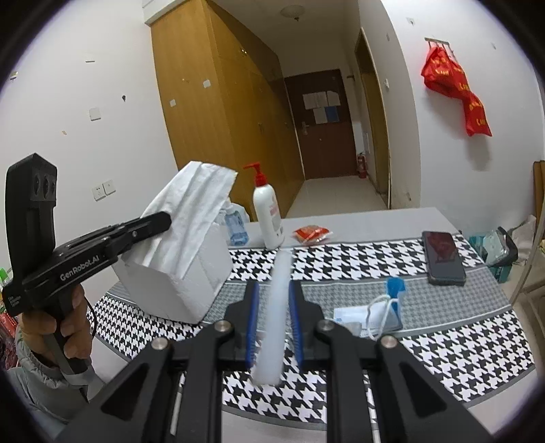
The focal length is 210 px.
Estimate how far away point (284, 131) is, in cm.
283.2
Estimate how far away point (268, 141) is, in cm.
219.6
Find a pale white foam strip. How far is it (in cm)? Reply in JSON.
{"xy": [276, 307], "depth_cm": 12.0}
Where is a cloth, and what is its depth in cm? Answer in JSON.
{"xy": [193, 211], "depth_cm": 18.9}
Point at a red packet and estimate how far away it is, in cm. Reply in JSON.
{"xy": [311, 233], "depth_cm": 46.9}
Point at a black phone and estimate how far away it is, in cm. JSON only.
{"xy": [443, 257], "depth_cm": 29.4}
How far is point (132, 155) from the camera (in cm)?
118.1
